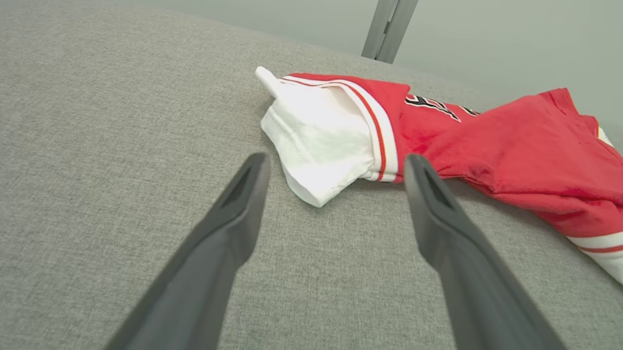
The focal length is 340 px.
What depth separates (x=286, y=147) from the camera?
223 millimetres

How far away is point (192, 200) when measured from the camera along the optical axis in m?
0.20

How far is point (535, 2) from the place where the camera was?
2.083ft

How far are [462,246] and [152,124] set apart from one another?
0.743 ft

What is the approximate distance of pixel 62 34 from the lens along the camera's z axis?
0.30 meters

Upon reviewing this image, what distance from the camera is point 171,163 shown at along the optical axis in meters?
0.22

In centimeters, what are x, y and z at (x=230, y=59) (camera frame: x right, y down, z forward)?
(-8.1, -11.6, 32.8)

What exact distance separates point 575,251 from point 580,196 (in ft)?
0.13

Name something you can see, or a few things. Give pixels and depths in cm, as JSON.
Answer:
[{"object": "garment", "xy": [525, 163], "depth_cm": 25.6}]

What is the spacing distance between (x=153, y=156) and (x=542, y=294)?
0.26 m

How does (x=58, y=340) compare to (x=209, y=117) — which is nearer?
(x=58, y=340)

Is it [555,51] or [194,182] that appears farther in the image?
[555,51]

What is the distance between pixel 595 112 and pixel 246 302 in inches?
40.34

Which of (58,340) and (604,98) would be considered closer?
(58,340)

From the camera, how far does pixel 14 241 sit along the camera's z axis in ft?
0.55

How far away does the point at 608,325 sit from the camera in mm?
202

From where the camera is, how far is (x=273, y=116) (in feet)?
0.76

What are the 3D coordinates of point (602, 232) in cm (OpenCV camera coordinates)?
(20.0, 4.0, 21.8)
